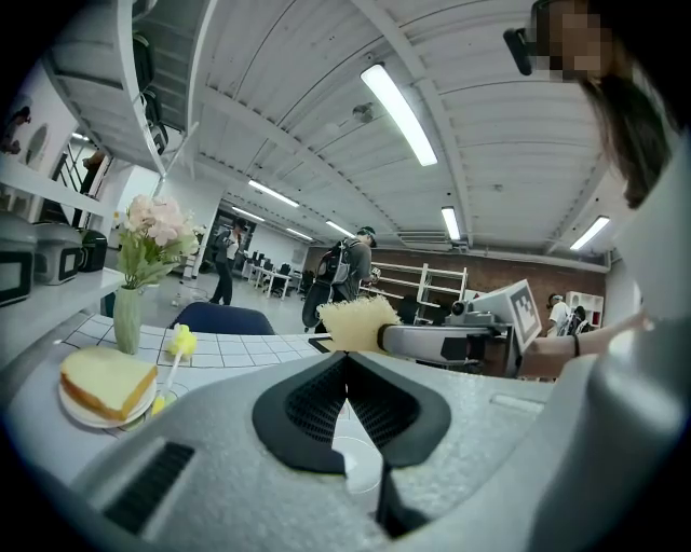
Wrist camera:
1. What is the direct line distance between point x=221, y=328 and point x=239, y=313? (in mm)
Around 86 millimeters, point to point.
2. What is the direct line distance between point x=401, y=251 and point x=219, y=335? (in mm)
Around 4744 millimeters, point to point.
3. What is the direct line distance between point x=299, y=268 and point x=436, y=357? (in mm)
Around 4973 millimeters, point to point.
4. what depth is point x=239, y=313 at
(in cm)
Depth: 48.3 centimeters.
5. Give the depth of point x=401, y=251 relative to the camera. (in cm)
461.1 centimeters from the camera.
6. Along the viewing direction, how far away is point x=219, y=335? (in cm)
Approximately 36.9 centimeters.
